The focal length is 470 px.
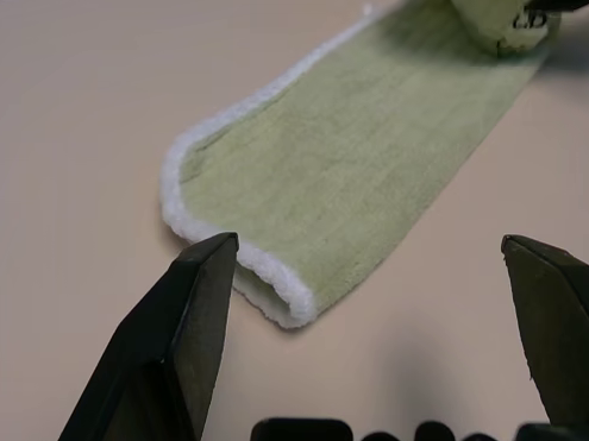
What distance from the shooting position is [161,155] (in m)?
0.250

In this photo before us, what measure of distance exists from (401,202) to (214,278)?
0.446 ft

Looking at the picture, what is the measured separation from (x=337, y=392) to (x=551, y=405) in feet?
0.295

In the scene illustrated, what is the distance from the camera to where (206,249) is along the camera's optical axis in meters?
0.111

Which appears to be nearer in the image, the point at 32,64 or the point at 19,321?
the point at 19,321

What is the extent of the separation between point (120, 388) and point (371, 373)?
0.119 meters

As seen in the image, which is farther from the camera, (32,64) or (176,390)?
(32,64)

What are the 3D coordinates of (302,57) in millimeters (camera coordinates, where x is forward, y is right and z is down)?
(316, 6, -111)

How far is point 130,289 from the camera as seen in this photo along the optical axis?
0.652 ft

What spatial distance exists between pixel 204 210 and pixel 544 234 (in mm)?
159

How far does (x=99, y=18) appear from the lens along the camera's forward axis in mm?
339

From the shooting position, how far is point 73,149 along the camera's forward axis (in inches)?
9.90

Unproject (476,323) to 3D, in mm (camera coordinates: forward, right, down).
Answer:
(187, 74, 42)

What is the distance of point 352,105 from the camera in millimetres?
264

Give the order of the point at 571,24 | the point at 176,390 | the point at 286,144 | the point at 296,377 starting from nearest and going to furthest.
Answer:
the point at 176,390 < the point at 296,377 < the point at 286,144 < the point at 571,24

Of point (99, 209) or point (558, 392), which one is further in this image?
point (99, 209)

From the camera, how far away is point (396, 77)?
28.3cm

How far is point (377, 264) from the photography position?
20.6cm

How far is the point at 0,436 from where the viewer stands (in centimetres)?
16.2

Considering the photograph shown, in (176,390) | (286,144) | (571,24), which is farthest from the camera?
(571,24)

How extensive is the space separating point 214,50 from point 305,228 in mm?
174

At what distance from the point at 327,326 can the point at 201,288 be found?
0.100 metres

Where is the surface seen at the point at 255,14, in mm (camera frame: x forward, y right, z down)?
(355, -30, -157)
